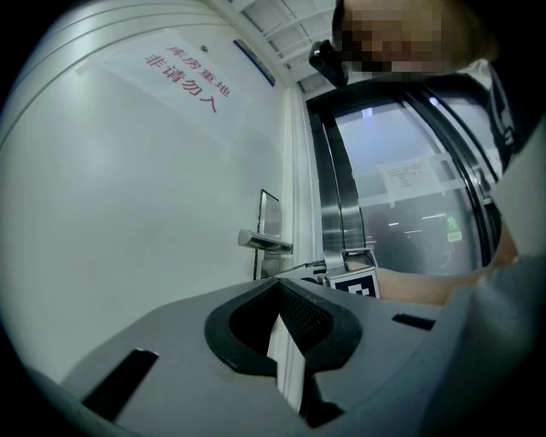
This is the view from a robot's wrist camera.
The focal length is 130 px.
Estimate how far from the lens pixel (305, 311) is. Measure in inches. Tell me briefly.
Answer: The camera sees pixel (305, 311) at a depth of 2.8in.
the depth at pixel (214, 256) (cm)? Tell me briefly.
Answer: Seen from the camera, pixel (214, 256) lies at a depth of 17.5cm.
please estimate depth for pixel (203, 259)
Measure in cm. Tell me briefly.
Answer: Pixel (203, 259) has a depth from the camera of 16.0cm.
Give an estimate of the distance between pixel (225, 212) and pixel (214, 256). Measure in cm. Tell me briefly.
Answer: As the crow flies, pixel (225, 212) to pixel (214, 256) is 7.1cm.
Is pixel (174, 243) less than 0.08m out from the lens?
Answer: No
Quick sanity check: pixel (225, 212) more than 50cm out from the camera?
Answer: No
